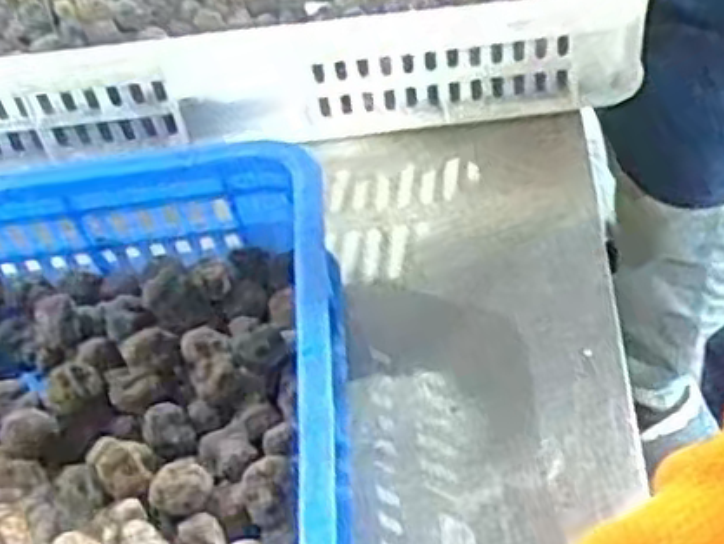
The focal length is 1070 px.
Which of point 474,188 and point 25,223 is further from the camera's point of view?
point 474,188

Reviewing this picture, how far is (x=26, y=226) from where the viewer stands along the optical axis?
0.67m

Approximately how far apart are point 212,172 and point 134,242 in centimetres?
8.1

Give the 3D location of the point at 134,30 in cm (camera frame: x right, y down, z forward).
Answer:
(-16.8, -18.0, 80.8)

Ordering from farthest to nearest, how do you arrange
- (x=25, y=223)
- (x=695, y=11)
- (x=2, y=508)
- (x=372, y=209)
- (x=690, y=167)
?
(x=690, y=167), (x=695, y=11), (x=372, y=209), (x=25, y=223), (x=2, y=508)

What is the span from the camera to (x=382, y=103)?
0.76 meters

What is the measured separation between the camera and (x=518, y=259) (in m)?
0.70

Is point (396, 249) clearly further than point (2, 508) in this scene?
Yes

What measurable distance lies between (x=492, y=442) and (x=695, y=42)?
40.7 centimetres

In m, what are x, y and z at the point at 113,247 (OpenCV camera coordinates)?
(-0.154, -0.016, 0.689)

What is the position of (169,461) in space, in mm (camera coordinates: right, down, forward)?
(-102, 101, 593)

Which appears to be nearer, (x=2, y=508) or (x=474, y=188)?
(x=2, y=508)

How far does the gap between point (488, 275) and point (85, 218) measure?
0.833 ft

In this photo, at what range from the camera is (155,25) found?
2.662ft

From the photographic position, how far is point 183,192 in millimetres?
647

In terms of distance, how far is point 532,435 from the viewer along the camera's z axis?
24.37 inches

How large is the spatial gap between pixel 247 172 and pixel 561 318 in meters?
0.21

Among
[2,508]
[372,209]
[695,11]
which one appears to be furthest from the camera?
[695,11]

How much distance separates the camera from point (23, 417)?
60.7 cm

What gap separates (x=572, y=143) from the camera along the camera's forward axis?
0.75 m

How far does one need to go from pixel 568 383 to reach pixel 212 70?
0.32 m

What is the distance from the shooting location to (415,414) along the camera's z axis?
0.63 m
